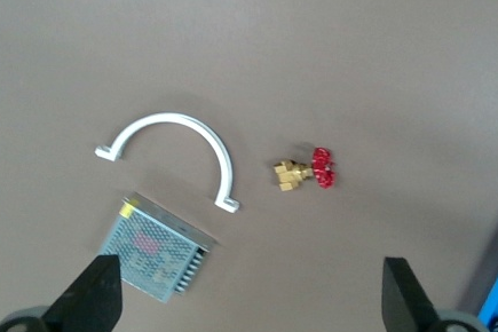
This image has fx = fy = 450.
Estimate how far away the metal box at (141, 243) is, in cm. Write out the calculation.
Actual span ≈ 12.5 cm
Edges: (113, 226), (193, 274)
Span in the image = √((193 − 113)² + (274 − 226)²) = 93 px
Distance = focal length × actual span ÷ span in the image = 450 × 12.5 ÷ 93 = 60.5 cm
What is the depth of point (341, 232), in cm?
60.0
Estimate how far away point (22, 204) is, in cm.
62.3
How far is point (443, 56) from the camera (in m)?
0.56
